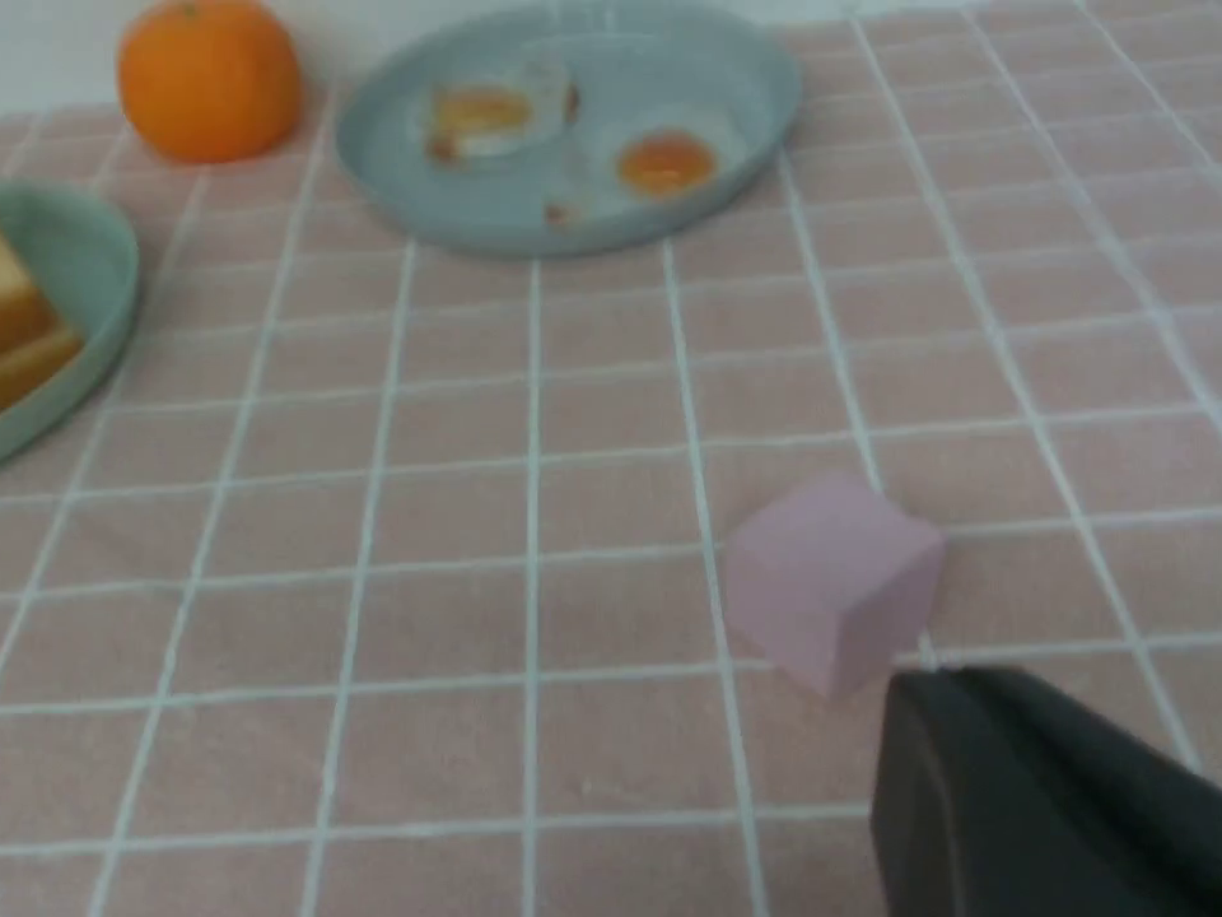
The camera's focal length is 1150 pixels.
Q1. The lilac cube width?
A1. 50 mm

